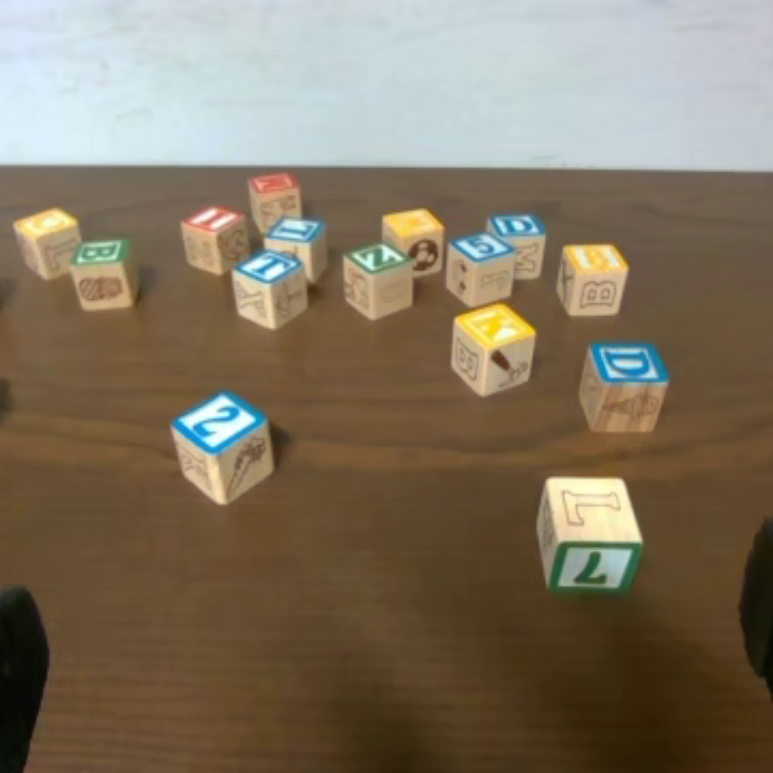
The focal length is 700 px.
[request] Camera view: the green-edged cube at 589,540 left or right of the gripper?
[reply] right
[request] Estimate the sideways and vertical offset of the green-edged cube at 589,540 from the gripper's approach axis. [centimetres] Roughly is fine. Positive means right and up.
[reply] 7, -8
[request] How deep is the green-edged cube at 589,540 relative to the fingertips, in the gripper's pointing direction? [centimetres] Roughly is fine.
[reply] 13
